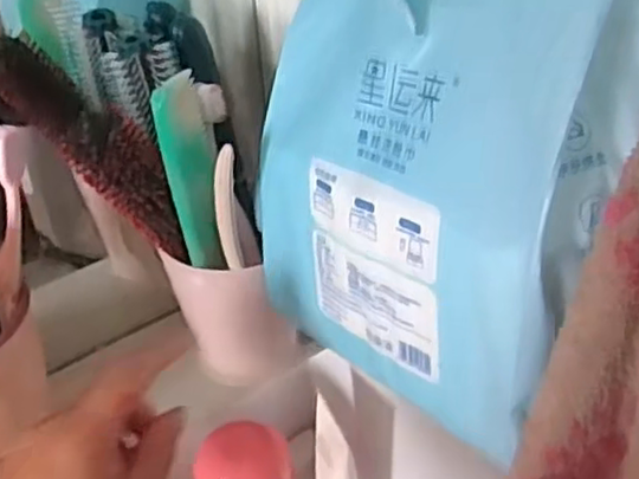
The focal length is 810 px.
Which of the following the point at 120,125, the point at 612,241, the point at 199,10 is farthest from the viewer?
the point at 199,10

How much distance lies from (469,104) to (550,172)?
0.173ft

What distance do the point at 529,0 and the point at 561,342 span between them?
0.13m

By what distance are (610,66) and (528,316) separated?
4.13 inches

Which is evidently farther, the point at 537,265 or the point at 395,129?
the point at 395,129

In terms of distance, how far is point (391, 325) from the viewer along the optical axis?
0.38 meters

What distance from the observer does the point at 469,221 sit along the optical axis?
31.7 cm

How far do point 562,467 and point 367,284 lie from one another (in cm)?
11.8

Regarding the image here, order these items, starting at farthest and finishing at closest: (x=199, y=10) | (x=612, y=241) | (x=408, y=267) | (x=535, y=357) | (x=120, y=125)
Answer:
1. (x=199, y=10)
2. (x=120, y=125)
3. (x=408, y=267)
4. (x=535, y=357)
5. (x=612, y=241)

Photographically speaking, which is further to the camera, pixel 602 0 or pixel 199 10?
pixel 199 10

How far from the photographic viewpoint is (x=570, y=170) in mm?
314

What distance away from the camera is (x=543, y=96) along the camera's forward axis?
0.954 ft

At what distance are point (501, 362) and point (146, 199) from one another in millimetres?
211

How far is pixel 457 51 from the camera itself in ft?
1.08

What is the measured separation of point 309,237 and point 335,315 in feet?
0.14

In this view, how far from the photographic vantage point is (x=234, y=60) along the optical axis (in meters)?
0.56

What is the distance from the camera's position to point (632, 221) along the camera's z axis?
0.26 m

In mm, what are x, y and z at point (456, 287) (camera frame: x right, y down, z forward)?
(57, 20, 331)

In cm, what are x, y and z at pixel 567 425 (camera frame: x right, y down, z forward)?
(9.5, 7.1, 30.7)

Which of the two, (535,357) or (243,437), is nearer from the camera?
(535,357)

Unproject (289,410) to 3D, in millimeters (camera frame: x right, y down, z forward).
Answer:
(-28, 162, 772)

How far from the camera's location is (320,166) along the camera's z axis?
0.39m

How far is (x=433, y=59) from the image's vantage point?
0.34m
